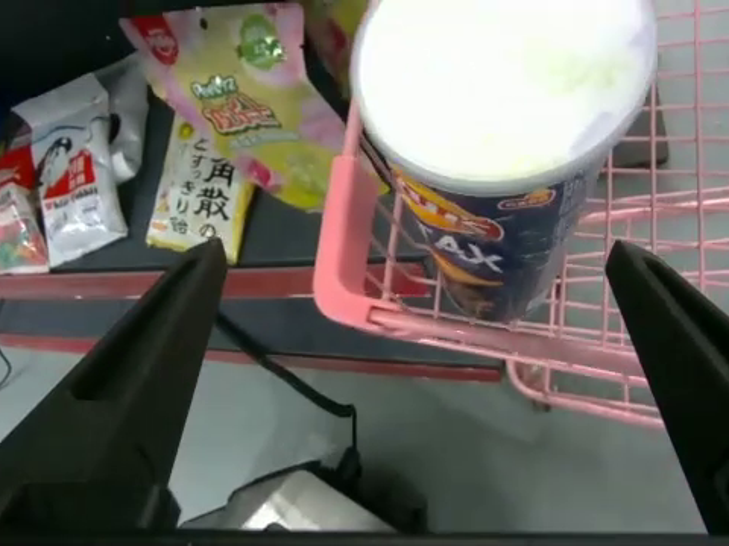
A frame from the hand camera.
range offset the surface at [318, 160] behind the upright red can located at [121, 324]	no upright red can visible
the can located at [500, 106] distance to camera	4.4 inches
